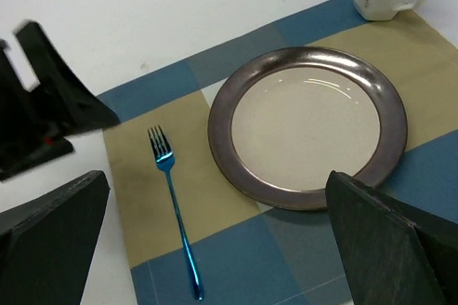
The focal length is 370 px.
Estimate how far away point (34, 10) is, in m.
0.707
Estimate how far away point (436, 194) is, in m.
0.373
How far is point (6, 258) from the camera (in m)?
0.080
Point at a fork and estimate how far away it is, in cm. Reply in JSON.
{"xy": [163, 156], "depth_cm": 46.2}
